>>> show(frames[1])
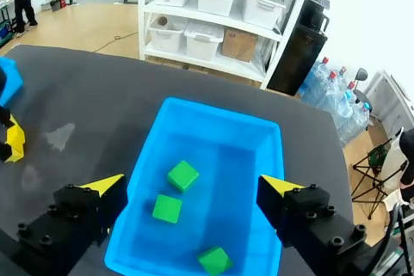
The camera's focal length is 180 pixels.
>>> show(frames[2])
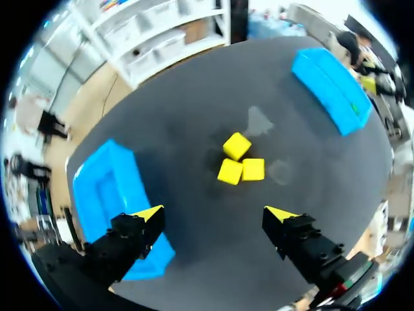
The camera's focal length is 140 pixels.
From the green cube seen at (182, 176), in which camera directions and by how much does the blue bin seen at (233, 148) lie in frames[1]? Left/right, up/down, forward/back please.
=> right 0.078m / up 0.026m / forward 0.062m
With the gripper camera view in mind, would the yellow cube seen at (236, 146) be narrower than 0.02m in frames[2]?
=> no
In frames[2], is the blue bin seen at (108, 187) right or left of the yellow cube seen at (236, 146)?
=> left
